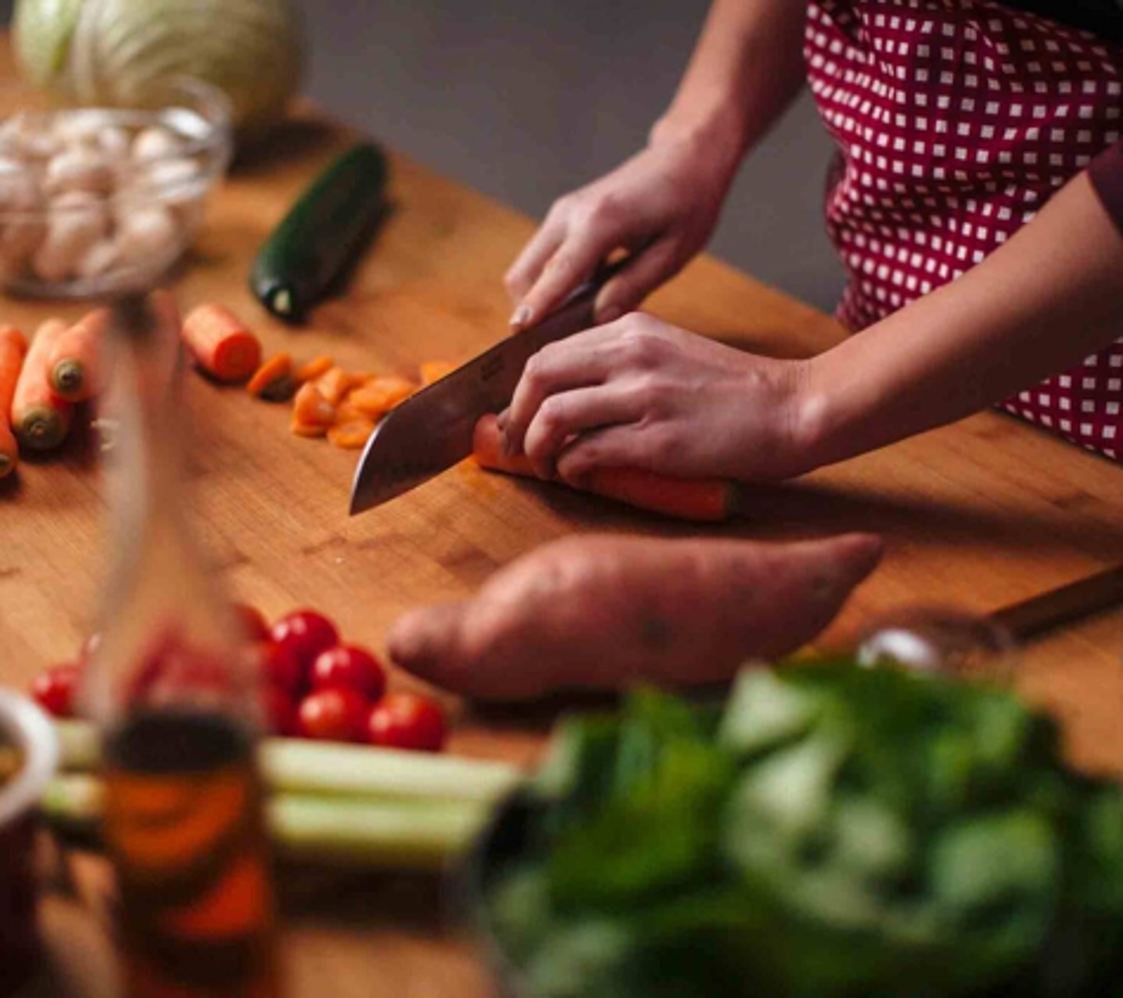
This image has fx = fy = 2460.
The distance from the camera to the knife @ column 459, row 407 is 1.023 m.
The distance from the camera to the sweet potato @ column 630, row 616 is 0.860 m.
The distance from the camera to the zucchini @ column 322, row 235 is 1.233 m.
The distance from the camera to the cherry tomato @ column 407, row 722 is 0.840 m.
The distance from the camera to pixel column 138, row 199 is 1.199 m.
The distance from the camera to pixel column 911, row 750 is 0.702 m.
